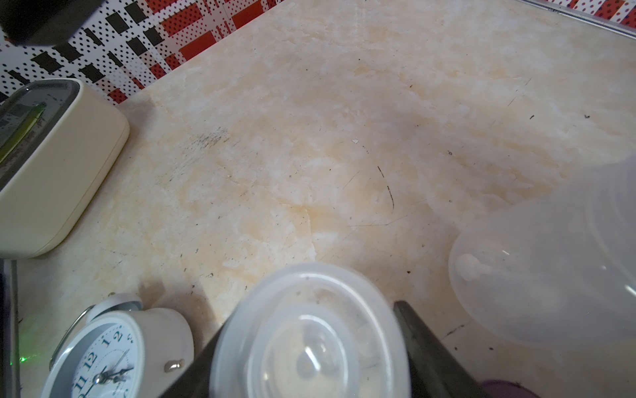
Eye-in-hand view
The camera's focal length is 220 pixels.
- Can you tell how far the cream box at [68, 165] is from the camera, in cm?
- 25.0 centimeters, roughly.
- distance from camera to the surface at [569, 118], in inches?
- About 9.2 inches from the camera.
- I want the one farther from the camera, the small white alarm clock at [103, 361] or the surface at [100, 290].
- The surface at [100, 290] sits farther back.
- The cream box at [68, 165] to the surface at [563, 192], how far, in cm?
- It's about 50.9 centimeters.
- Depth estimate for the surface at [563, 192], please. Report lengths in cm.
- It's roughly 20.3 centimeters from the lens.
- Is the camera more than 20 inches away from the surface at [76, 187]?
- No.
